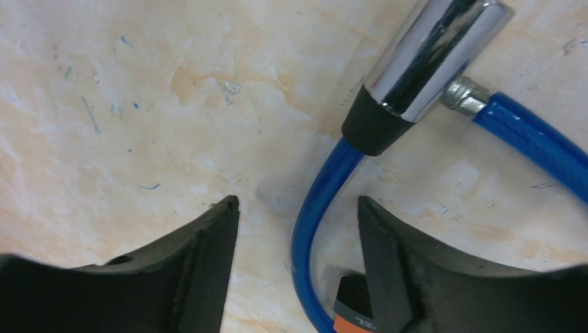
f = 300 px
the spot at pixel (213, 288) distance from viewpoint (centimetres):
11
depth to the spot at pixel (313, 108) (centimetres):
13
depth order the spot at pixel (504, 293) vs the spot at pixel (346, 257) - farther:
spot at pixel (346, 257)
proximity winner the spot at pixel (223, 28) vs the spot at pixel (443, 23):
spot at pixel (443, 23)
